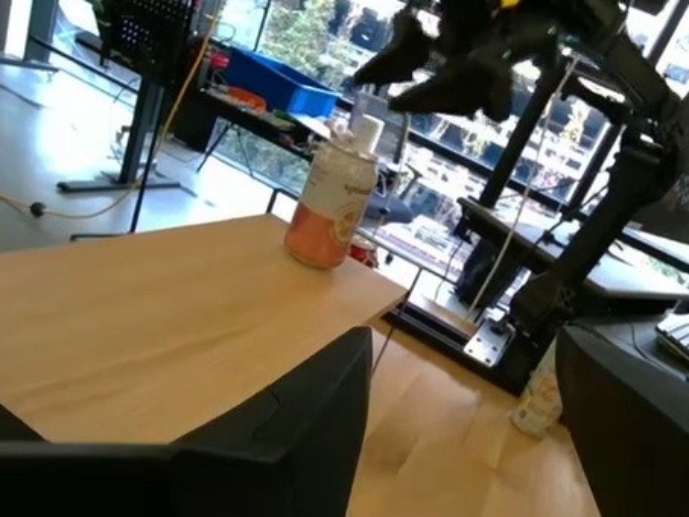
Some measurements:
The lateral move that lines the hand up with the can located at (342, 177) is 8.1 cm left.
Relative to the camera, the can located at (342, 177) sits at a depth of 46.4 cm.
